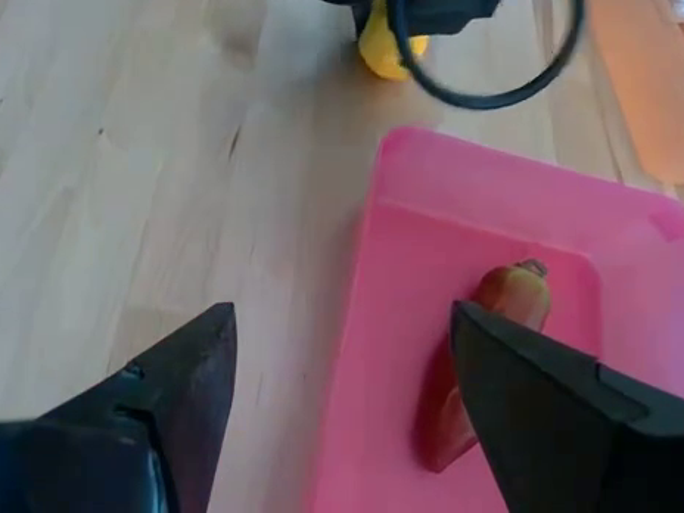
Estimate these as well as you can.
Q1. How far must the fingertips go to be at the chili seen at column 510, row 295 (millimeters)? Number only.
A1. 194

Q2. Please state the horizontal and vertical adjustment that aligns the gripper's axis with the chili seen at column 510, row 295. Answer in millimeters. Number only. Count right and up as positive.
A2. 111, -64

